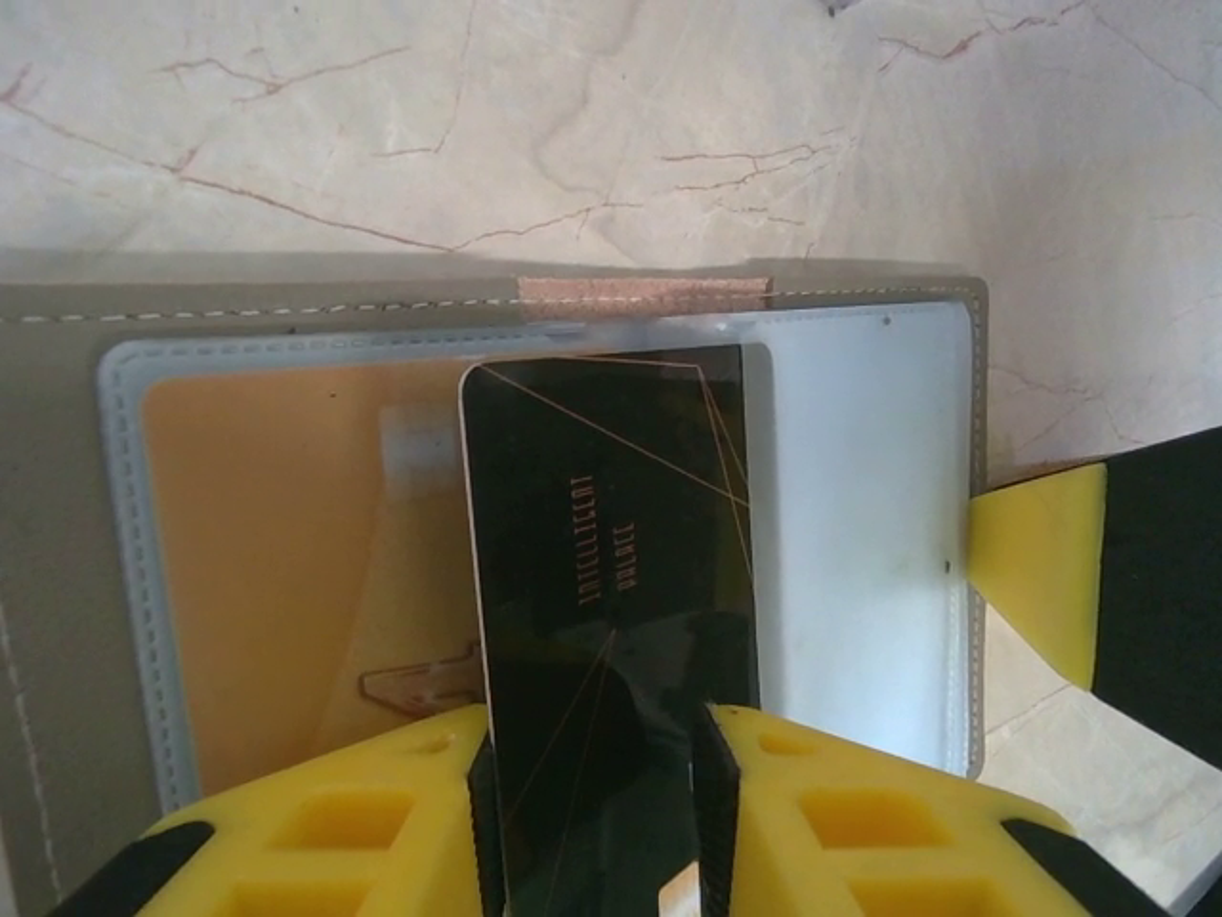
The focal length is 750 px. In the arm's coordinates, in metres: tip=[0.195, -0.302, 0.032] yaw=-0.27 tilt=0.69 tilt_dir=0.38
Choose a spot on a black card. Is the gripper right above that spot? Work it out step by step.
Black card: at (608, 574)
Going straight down, the gripper lands at: (606, 744)
Gap right in the picture ≈ 0.001 m
Gap up in the picture ≈ 0.022 m
Picture right, in the arm's axes = (cos(yaw), sin(yaw)) = (cos(-0.27), sin(-0.27)) = (0.964, -0.267)
Picture up, in the arm's axes = (-sin(yaw), cos(yaw)) = (0.267, 0.964)
Move = gap right × picture right + gap up × picture up = 0.001 × (0.964, -0.267) + 0.022 × (0.267, 0.964) = (0.007, 0.021) m
Goal = tip + move = (0.195, -0.302) + (0.007, 0.021) = (0.202, -0.281) m
Distance to move = √(0.007² + 0.021²) = 0.022 m
Lined up (within 0.02 m)? 0.022 ≥ 0.02, so no
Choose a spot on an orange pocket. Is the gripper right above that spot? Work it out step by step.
Orange pocket: at (287, 554)
Going straight down, the gripper lands at: (606, 744)
Gap right in the picture ≈ -0.033 m
Gap up in the picture ≈ 0.026 m
Picture right, in the arm's axes = (cos(yaw), sin(yaw)) = (cos(-0.27), sin(-0.27)) = (0.964, -0.267)
Picture up, in the arm's axes = (-sin(yaw), cos(yaw)) = (0.267, 0.964)
Move = gap right × picture right + gap up × picture up = -0.033 × (0.964, -0.267) + 0.026 × (0.267, 0.964) = (-0.025, 0.034) m
Goal = tip + move = (0.195, -0.302) + (-0.025, 0.034) = (0.170, -0.268) m
Distance to move = √((-0.025)² + 0.034²) = 0.042 m
Lined up (within 0.02 m)? 0.042 ≥ 0.02, so no
